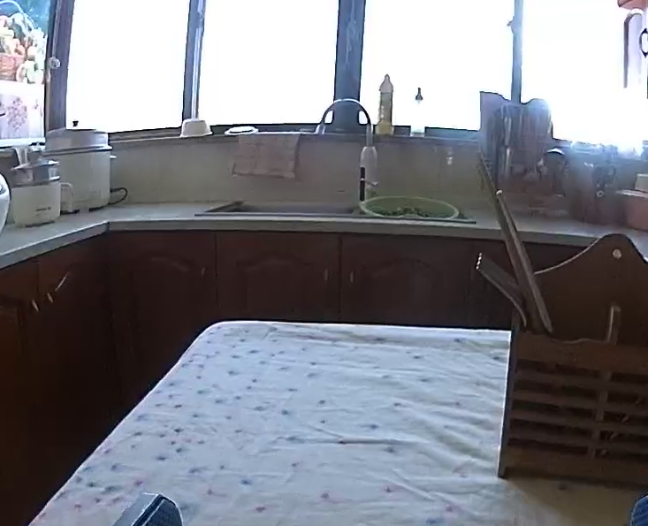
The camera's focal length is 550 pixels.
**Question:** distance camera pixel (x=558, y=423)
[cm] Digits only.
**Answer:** 34.5

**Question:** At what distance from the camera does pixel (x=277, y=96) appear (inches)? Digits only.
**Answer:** 84.5

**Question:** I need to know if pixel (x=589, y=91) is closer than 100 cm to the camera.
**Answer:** no

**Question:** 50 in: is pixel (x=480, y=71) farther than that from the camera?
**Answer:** yes

